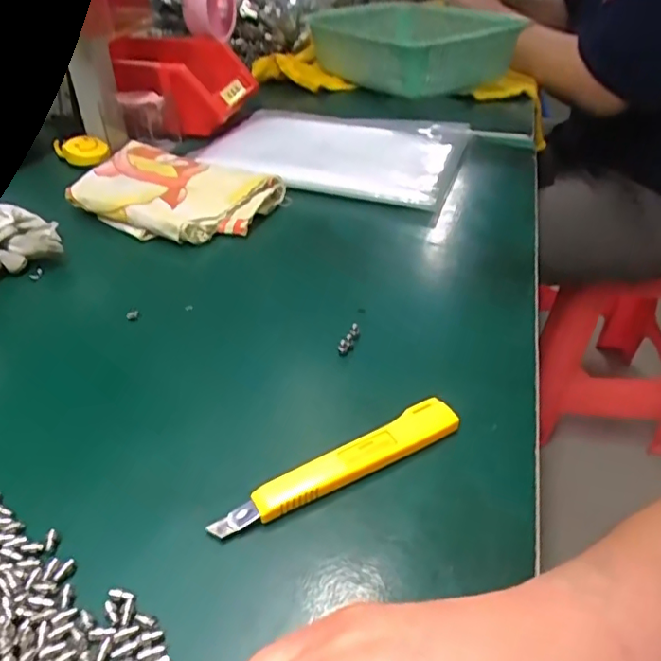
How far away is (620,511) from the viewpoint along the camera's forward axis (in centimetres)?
127.7

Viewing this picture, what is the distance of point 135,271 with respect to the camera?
47.4 centimetres

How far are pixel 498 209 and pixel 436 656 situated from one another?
0.400m

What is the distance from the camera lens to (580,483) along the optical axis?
1.256 m

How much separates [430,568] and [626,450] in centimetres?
116.7

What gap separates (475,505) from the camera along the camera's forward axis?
267 millimetres

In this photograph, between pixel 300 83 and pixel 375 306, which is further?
pixel 300 83

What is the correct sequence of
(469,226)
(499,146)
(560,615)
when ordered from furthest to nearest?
(499,146), (469,226), (560,615)

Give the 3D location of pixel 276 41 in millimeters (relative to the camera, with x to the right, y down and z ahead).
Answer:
(-84, -448, 866)

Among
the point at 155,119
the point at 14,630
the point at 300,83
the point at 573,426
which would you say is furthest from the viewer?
the point at 573,426

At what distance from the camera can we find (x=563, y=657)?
15.9 centimetres

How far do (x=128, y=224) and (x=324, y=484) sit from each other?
0.308 metres

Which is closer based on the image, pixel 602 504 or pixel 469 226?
pixel 469 226

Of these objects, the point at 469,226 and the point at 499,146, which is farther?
the point at 499,146

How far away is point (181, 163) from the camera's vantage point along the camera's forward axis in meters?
0.528

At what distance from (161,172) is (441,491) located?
377 millimetres

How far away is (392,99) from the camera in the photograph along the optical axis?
791mm

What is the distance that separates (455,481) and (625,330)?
135.2 cm

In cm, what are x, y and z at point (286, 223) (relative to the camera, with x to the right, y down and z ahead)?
(-3.9, -9.4, 49.6)

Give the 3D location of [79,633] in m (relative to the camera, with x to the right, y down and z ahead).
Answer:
(-0.099, 0.119, 0.221)

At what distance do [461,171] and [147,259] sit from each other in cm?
32.5

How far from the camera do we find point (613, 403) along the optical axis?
45.93 inches

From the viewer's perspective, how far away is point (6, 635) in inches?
8.55
